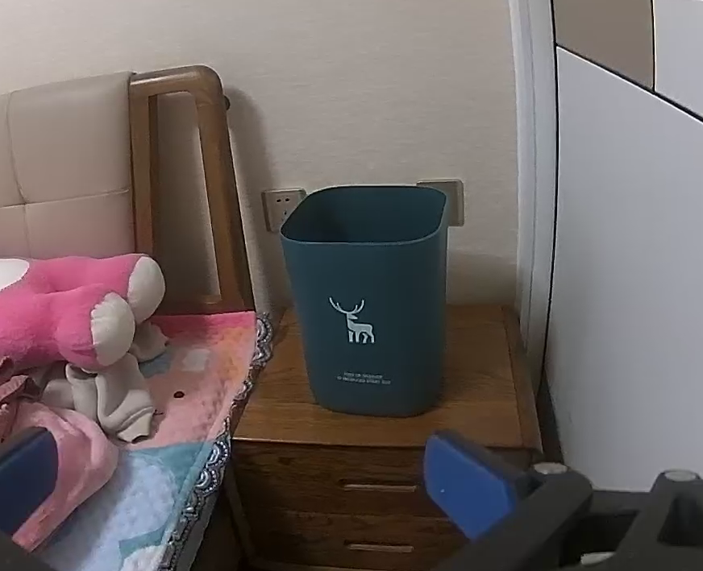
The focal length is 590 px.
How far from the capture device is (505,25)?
82.5cm

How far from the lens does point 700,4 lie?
328 millimetres

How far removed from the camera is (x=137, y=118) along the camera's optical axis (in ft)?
2.797

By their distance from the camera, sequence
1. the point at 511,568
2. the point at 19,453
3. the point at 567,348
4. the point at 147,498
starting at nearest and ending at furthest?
the point at 511,568 → the point at 19,453 → the point at 147,498 → the point at 567,348

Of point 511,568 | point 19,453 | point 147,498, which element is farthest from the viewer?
point 147,498

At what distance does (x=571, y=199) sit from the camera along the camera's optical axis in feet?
2.612

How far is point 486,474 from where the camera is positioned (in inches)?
4.06

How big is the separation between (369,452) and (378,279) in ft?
0.782

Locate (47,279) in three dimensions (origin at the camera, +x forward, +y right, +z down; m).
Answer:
(0.812, -0.446, -0.010)

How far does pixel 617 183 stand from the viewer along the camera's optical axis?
59.4cm

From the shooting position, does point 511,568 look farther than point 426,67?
No

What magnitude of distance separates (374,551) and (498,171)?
623mm

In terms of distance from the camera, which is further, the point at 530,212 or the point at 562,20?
the point at 530,212

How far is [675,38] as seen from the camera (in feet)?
1.262

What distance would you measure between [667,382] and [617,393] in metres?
0.146

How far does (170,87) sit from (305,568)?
78.8cm

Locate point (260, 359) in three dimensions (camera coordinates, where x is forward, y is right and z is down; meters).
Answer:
(0.914, -0.138, 0.114)

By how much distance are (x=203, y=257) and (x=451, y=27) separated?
1.744 ft

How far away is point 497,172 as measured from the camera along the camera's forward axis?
3.081ft

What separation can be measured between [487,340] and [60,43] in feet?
2.770

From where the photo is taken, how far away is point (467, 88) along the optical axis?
2.882ft

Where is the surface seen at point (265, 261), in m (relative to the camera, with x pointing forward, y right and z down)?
(1.036, -0.148, -0.042)

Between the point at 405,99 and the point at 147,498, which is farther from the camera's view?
the point at 405,99
